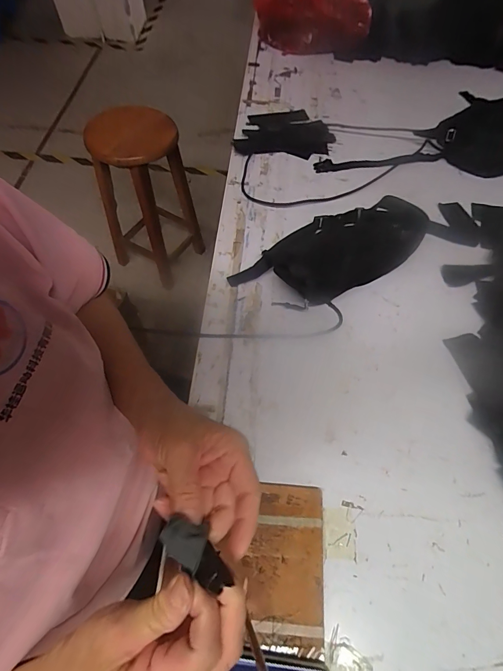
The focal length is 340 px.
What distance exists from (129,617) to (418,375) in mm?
479

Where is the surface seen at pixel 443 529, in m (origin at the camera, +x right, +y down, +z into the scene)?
(0.238, 0.240, 0.423)

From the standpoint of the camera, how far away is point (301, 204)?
69.8 cm

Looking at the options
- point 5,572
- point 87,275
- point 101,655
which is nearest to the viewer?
point 101,655

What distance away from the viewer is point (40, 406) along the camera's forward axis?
0.774 feet

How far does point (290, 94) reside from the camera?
906 millimetres

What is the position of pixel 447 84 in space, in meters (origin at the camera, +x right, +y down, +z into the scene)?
(0.583, -0.744, 1.016)

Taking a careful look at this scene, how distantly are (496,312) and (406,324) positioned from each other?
5.86 inches

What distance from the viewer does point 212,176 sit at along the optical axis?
6.418 ft

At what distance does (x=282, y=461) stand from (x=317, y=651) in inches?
7.54

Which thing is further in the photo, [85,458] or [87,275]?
[87,275]

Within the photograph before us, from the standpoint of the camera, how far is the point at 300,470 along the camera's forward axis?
45.1cm

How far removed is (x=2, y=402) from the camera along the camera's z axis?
0.215 m

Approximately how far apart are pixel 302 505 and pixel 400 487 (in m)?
0.134

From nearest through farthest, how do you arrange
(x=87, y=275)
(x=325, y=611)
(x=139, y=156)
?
(x=87, y=275), (x=325, y=611), (x=139, y=156)

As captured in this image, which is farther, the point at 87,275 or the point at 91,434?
the point at 87,275

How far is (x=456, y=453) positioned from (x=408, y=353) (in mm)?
159

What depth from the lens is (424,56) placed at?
1.031 metres

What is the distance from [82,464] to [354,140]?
2.899 ft

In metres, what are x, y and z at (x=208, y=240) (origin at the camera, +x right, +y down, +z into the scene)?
(-0.222, -0.490, 1.769)

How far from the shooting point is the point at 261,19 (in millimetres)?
1093

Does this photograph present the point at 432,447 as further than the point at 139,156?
No

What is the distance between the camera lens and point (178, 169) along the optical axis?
1.236m
